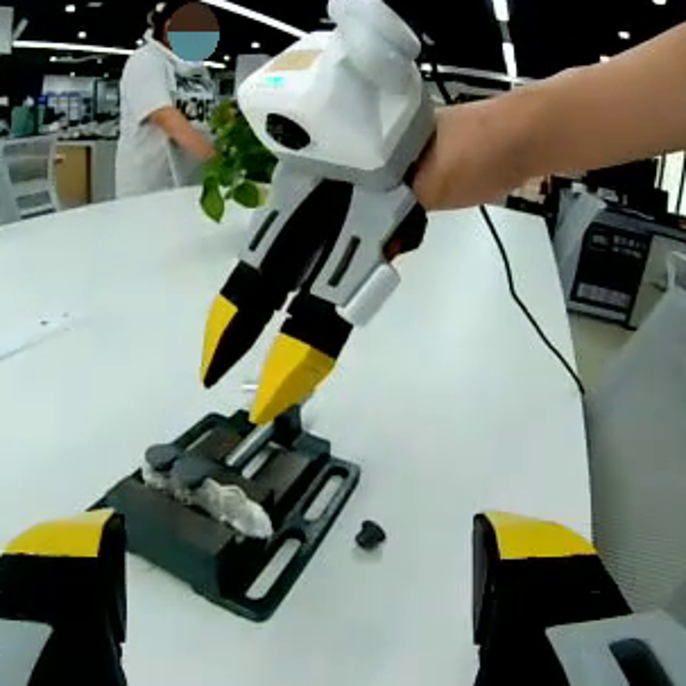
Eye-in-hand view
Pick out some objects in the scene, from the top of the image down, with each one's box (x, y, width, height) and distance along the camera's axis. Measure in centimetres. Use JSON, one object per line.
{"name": "green potted plant", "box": [199, 97, 77, 125], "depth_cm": 82.6}
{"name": "small black knob", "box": [265, 113, 45, 39], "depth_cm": 20.5}

